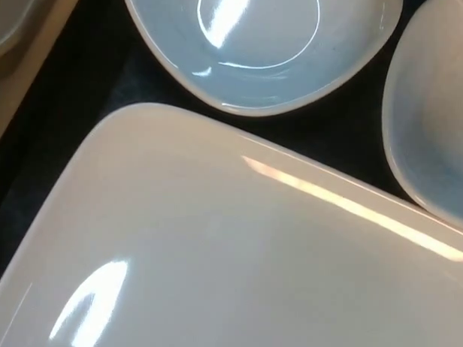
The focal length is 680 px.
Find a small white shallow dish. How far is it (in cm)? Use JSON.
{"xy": [261, 31], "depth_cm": 34.4}
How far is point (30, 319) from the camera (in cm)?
30.0
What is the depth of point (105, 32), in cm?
33.7
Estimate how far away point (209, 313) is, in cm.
31.1
